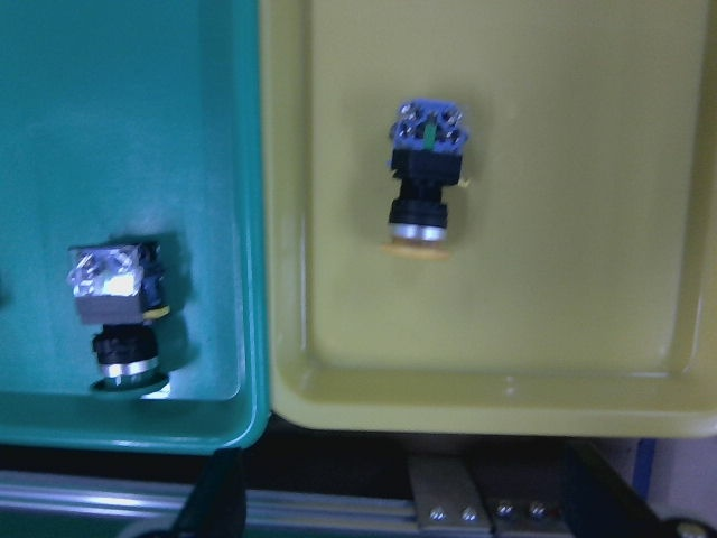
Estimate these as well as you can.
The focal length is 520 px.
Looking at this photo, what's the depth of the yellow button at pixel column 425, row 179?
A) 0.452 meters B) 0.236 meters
B)
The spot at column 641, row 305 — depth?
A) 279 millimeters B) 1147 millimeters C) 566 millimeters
A)
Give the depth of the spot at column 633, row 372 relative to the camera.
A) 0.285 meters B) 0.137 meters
A)
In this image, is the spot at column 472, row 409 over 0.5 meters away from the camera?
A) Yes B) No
B)
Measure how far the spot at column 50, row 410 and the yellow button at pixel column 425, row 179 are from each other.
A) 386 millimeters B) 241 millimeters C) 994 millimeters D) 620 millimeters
B)
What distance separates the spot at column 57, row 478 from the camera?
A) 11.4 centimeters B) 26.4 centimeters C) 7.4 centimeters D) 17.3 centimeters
B)
